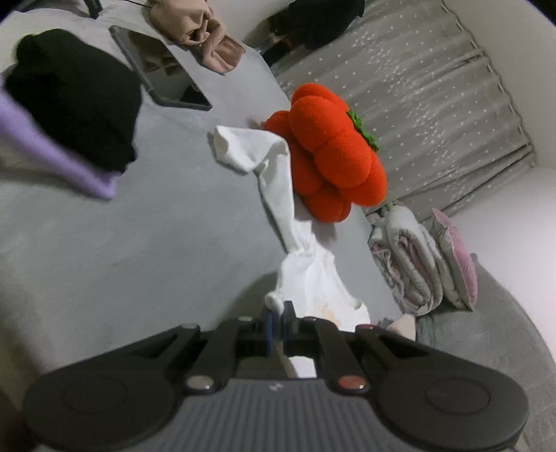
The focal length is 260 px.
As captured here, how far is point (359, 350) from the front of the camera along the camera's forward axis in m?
0.086

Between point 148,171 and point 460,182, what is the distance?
109.97 inches

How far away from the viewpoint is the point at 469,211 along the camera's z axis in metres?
2.097

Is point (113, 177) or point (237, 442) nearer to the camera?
point (237, 442)

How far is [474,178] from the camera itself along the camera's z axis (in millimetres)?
2035

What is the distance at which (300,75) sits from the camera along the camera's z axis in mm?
2179

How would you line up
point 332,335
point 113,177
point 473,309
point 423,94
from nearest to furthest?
point 332,335 → point 113,177 → point 473,309 → point 423,94

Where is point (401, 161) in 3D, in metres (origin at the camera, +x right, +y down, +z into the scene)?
(1.217, -0.817, 2.241)

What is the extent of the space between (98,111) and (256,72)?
1.218 m

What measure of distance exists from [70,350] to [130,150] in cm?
16.8

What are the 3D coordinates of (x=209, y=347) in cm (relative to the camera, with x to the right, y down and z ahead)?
(-2.2, 3.3, 7.8)

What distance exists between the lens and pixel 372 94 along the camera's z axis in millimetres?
2071

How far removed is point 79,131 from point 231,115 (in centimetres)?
45.8

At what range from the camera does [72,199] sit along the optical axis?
0.164m

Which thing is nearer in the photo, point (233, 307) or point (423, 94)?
point (233, 307)

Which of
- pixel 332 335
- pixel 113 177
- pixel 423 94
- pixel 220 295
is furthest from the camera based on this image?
pixel 423 94

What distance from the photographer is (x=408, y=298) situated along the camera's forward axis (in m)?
1.199

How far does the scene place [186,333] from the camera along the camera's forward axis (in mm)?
87

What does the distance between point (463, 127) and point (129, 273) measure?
2.857 m

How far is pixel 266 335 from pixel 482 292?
1.625 metres

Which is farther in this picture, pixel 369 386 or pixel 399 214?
pixel 399 214

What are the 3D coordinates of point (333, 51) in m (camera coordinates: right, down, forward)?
(0.550, -1.893, 1.993)

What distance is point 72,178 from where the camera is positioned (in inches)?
6.23
